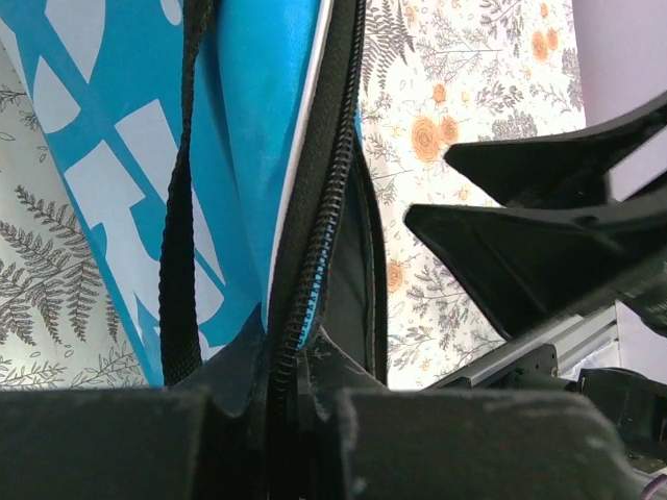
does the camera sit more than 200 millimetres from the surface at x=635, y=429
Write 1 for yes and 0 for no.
1
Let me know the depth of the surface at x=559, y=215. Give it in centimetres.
19.6
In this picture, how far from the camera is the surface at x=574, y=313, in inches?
7.8
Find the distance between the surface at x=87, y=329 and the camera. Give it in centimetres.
24.7
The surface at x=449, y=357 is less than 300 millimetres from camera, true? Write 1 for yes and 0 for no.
0
